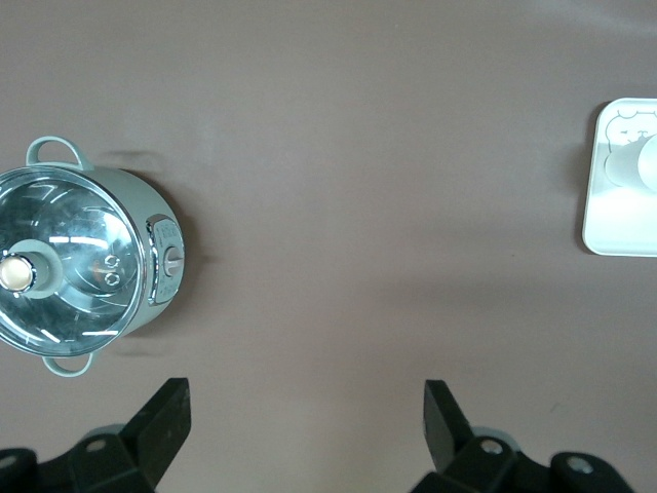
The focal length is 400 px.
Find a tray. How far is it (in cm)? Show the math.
Position in the image: (616, 220)
Endpoints: (619, 99), (619, 255)
Size in the image = 255 - 99 = 156 px
Real size: about 22.1 cm
Depth = focal length * real size / size in the image = 400 * 22.1 / 156 = 56.7 cm
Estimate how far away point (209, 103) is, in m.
0.581
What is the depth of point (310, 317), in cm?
62.2
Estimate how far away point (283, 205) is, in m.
0.599
